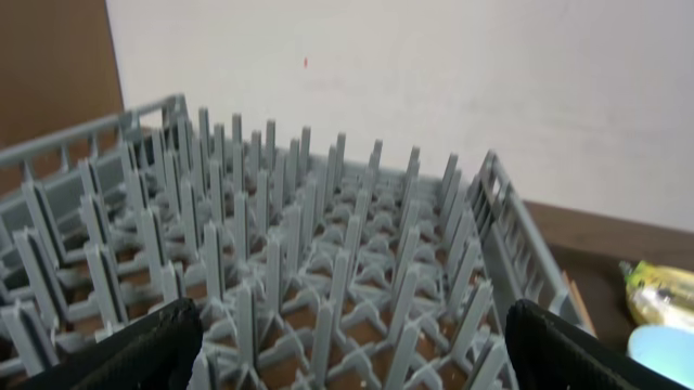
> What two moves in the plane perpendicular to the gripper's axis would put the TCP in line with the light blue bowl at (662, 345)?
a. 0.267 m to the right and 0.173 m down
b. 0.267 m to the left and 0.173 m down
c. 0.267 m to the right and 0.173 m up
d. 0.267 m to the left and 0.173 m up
a
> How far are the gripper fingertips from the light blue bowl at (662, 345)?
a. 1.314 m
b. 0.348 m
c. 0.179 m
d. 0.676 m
b
